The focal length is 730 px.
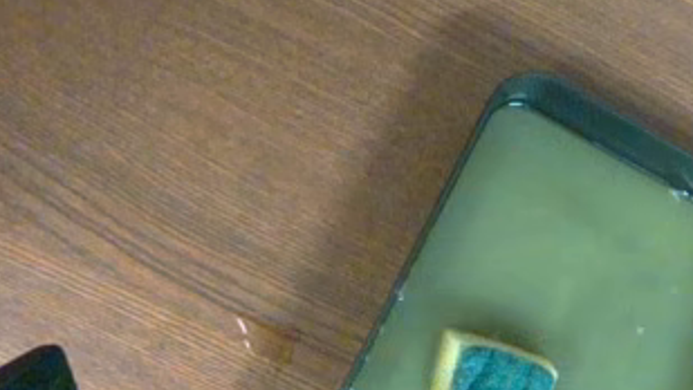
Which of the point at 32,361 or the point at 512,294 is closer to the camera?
the point at 32,361

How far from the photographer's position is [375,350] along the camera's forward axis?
36.9 cm

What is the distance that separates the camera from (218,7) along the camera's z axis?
0.391 meters

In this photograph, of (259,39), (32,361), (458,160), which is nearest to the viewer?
(32,361)

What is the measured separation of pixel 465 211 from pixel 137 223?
163 mm

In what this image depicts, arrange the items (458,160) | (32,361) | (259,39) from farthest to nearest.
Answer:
1. (259,39)
2. (458,160)
3. (32,361)

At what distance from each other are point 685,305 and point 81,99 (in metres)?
0.331

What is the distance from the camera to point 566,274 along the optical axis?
1.234 ft

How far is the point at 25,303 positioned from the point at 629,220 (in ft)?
0.995

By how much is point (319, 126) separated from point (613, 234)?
16.7 centimetres

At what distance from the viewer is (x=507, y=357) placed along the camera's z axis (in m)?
0.348

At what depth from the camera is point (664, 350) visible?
1.223ft

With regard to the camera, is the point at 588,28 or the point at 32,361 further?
the point at 588,28

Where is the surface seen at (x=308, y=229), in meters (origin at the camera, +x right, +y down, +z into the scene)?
(-0.018, 0.017, 0.379)

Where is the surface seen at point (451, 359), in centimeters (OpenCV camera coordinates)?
(5.2, 7.9, 35.7)

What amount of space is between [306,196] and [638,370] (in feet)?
0.638

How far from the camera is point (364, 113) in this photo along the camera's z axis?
0.387 metres

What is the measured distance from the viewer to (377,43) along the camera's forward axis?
1.287 ft

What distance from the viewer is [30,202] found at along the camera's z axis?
0.375m

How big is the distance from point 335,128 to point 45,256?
15.1 centimetres

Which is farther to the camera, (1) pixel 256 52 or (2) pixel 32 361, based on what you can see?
(1) pixel 256 52

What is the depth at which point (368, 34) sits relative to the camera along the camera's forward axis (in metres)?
0.393

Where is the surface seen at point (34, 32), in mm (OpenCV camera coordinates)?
(-156, -83, 385)
